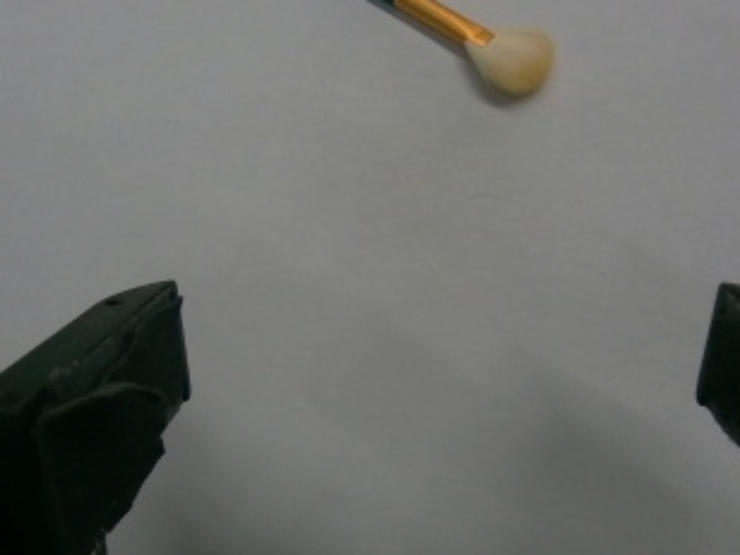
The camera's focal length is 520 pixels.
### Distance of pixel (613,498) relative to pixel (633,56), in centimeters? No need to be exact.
It comes to 13 cm.

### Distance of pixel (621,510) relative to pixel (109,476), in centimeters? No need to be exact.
It comes to 11 cm.

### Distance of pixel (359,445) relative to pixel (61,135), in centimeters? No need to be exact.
It comes to 13 cm.

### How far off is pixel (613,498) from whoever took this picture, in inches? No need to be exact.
It's about 5 in away.

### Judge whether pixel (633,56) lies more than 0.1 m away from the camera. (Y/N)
Y

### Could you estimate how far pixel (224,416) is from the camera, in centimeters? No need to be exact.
13 cm from the camera.

